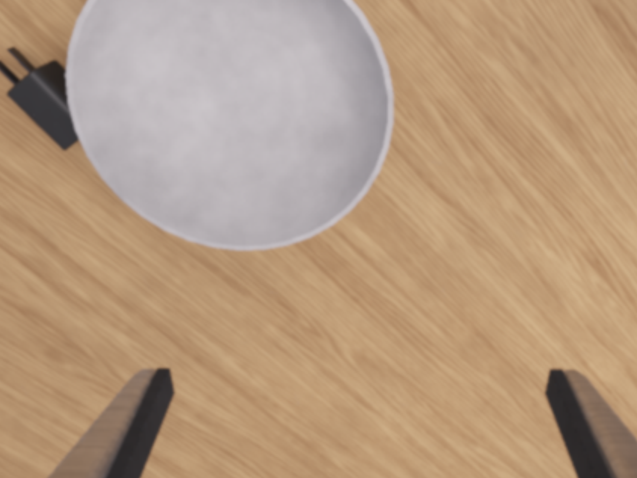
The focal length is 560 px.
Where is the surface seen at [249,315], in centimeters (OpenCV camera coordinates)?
(-5.2, 5.8, 44.4)

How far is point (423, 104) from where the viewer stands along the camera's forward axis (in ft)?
1.153

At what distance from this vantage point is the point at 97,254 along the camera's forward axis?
0.423 m

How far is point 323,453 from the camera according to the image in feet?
1.696

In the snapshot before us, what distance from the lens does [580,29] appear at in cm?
32.1

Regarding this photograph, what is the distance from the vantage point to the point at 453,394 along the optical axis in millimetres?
474

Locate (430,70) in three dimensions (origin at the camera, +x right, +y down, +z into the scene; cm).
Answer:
(7.0, -10.5, 34.0)

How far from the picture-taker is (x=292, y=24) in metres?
0.326

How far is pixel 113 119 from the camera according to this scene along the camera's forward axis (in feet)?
1.102

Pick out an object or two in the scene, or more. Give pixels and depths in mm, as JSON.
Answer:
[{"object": "plug", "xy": [43, 97], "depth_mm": 333}, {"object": "bowl", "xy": [230, 92], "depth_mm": 352}]

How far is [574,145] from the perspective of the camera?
1.176 ft
